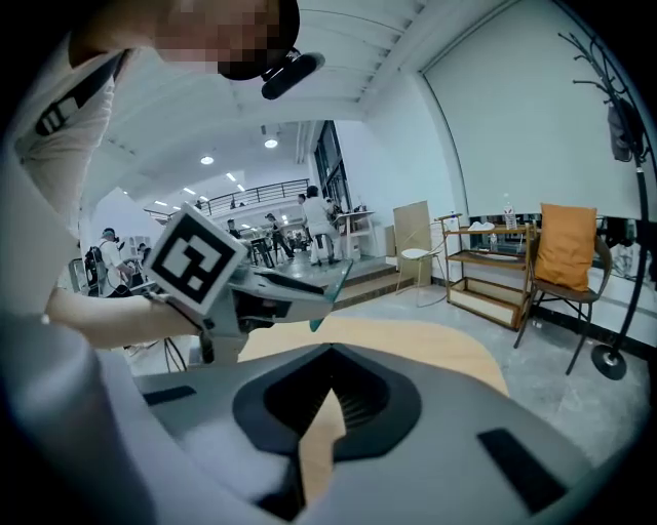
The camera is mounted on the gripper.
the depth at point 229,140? 3.96 m.
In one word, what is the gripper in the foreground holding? Nothing
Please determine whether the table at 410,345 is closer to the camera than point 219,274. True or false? False.
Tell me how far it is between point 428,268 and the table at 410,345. 1.60 m.
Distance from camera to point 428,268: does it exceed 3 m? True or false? False.
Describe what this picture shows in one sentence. A wide-angle view over a grey gripper shows a person with a blurred face leaning in beside a light wooden surface, in a bright white room with a chair, a shelf, a coat stand and several people in the background.
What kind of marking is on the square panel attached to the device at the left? It has a black-and-white blocky square pattern, like a fiducial marker.
